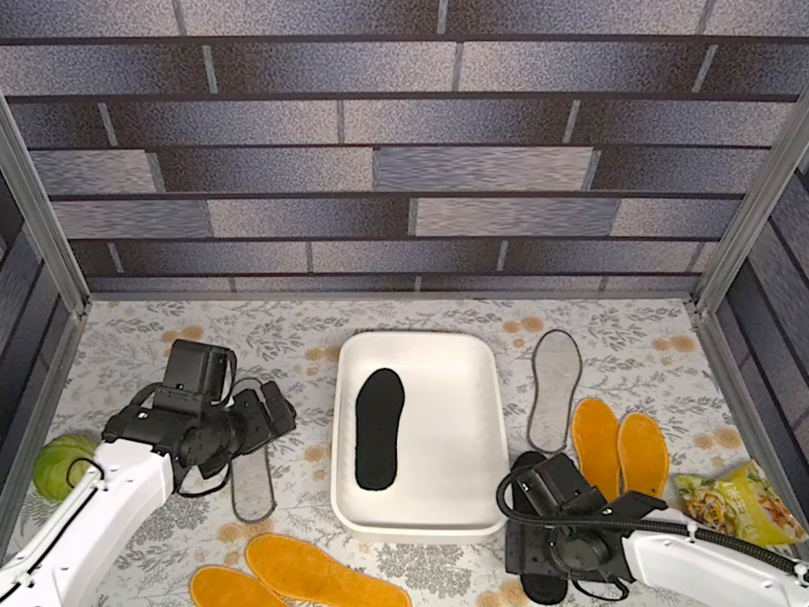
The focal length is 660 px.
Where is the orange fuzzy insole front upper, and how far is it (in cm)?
(289, 568), 90.1 cm
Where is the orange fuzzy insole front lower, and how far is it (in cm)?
(232, 602), 87.2 cm
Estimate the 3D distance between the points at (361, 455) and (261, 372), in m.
0.244
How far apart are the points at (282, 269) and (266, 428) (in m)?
0.534
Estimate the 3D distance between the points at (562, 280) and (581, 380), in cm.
24.0
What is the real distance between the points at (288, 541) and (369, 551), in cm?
11.5
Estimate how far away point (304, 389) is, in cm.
110.5
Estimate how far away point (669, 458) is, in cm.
101.7
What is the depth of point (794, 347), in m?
1.031
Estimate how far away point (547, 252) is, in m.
1.213
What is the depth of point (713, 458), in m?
1.023
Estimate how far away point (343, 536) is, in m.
0.935
